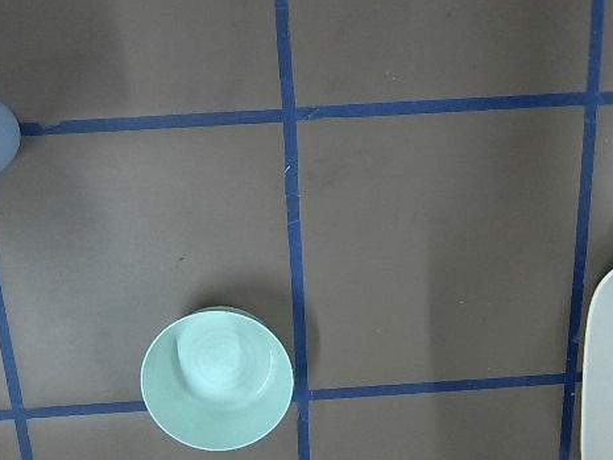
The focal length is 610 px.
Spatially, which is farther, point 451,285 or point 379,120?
point 451,285

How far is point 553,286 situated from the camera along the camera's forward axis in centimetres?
51.4

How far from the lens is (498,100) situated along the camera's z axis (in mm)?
479

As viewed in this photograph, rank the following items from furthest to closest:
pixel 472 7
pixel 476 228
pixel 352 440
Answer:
pixel 352 440 → pixel 476 228 → pixel 472 7

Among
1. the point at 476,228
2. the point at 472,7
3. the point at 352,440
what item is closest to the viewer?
the point at 472,7

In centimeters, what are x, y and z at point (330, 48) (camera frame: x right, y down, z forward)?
(1.8, -13.5, 46.5)

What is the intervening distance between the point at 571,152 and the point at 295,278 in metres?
0.24

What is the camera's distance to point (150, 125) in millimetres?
470

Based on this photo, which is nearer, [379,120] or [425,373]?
[379,120]

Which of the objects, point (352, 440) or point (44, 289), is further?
point (352, 440)

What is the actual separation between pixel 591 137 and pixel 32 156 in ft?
1.43

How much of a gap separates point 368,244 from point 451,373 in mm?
138

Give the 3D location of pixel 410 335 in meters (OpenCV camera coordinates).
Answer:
(0.088, 0.090, 0.516)

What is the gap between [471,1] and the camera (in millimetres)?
463

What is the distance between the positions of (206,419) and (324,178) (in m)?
0.22

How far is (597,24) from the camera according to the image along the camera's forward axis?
470mm

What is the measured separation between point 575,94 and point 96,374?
1.468ft

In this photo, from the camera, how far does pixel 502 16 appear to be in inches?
18.35

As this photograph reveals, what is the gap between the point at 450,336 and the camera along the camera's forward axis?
51.8cm

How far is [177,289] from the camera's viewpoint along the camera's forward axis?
498 millimetres

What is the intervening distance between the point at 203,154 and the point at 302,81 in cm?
9.4

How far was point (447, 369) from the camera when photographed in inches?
20.67

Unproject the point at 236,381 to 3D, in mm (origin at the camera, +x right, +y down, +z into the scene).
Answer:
(-60, 129, 515)
